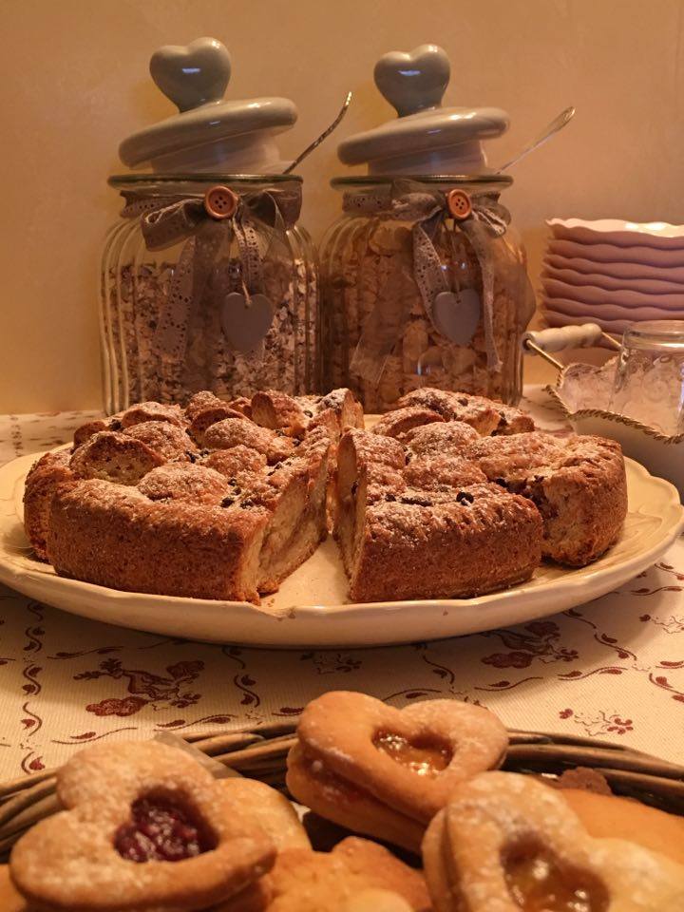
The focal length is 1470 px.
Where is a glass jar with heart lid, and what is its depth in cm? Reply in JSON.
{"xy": [206, 246], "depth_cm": 83.1}
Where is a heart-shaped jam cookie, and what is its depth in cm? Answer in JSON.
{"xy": [389, 761], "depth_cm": 46.0}
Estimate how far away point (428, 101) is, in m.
0.914
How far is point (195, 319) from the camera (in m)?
0.838
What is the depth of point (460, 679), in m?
0.606
